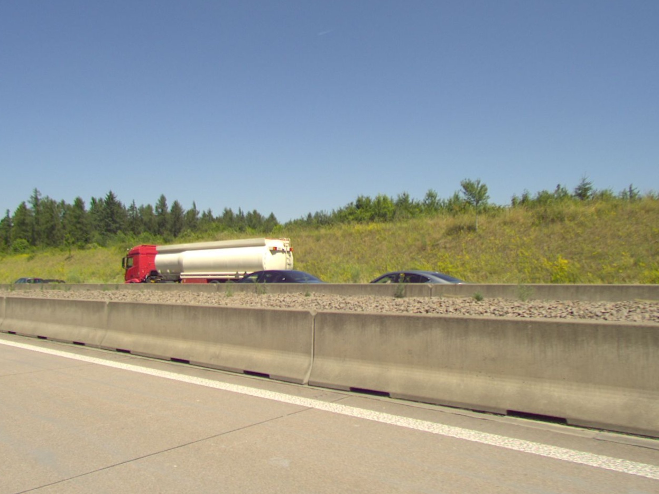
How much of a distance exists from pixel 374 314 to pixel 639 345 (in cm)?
393

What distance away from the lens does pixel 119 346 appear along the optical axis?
10.5m

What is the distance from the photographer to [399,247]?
37.8 m

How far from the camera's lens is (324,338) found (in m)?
7.24

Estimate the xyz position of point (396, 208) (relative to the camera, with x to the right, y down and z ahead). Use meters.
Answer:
(5.52, -3.04, 44.56)

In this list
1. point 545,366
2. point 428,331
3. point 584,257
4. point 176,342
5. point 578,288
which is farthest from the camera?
point 584,257

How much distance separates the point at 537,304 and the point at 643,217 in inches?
1049

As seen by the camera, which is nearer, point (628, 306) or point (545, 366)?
point (545, 366)

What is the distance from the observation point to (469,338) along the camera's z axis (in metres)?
6.11

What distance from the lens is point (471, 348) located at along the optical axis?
6086 mm

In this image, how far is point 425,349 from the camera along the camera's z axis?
21.0 feet

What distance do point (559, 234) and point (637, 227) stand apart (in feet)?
12.5

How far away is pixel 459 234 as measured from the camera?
35867 millimetres

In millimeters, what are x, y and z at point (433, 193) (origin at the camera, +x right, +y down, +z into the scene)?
(12875, -6484, 67226)

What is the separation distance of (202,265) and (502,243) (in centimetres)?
1815

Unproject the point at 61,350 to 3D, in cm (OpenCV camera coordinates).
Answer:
(-587, 220, 1110)

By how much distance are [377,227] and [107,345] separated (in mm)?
31767

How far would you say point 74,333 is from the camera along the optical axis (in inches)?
473

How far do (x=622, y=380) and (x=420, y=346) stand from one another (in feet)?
6.94

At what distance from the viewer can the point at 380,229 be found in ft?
135

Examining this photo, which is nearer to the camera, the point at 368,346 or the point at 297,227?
the point at 368,346

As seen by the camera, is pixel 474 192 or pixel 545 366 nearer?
pixel 545 366

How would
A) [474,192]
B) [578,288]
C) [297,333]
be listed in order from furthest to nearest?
[474,192]
[578,288]
[297,333]
